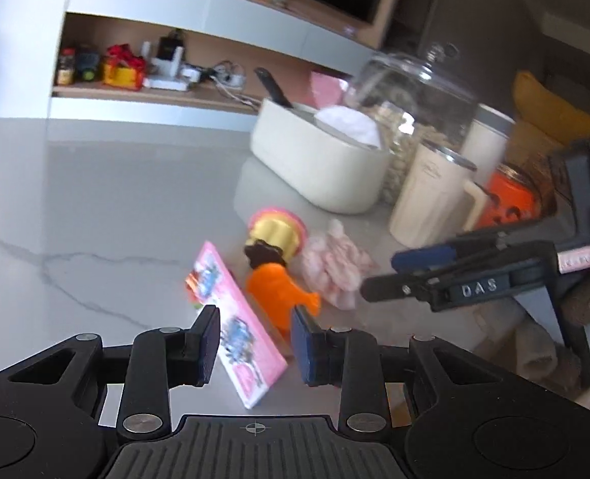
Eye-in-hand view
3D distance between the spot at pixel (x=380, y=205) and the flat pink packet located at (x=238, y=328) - 41.1 centimeters.
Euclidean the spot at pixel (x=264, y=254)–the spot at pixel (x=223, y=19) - 143.1 centimeters.
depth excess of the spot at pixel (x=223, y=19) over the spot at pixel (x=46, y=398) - 130.9 centimeters.
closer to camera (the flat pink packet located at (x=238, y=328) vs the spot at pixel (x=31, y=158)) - The flat pink packet located at (x=238, y=328).
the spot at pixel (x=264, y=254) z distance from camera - 30.0 centimeters.
